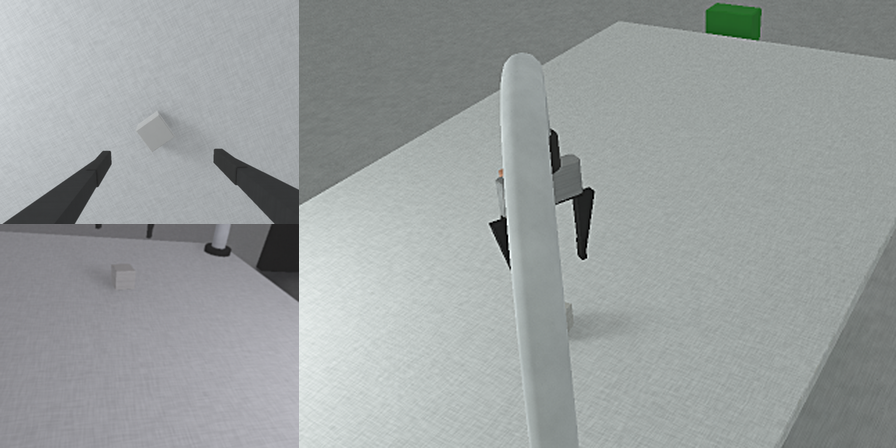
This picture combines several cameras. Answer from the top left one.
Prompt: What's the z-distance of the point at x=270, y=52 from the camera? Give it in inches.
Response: 8.7 in.

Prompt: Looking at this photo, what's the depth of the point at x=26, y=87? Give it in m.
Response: 0.233 m.

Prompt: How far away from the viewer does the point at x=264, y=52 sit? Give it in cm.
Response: 22.2 cm.

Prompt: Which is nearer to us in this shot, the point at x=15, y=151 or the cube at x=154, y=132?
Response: The cube at x=154, y=132.

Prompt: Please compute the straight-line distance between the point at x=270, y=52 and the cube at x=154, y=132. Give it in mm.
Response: 236 mm.

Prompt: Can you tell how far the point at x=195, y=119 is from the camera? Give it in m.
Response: 0.239 m.

